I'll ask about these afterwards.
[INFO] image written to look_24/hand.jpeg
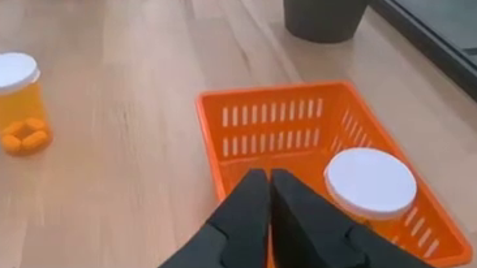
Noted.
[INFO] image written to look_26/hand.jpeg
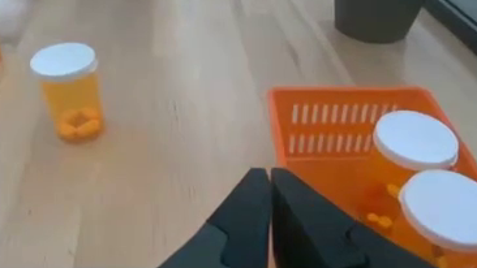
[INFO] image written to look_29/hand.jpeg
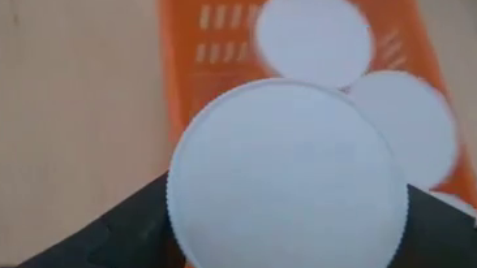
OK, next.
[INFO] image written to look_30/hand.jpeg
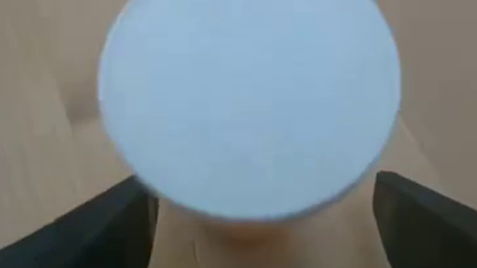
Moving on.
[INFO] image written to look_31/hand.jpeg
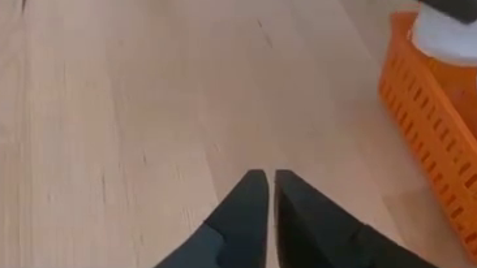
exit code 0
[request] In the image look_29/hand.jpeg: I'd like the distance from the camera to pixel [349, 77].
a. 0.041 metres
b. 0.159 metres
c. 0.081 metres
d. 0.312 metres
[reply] b
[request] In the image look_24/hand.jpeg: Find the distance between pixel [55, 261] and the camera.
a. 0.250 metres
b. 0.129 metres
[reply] a
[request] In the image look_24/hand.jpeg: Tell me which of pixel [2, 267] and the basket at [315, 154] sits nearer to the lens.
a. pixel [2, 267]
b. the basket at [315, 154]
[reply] a
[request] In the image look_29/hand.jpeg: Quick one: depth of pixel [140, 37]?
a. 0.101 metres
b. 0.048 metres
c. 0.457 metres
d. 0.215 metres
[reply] d
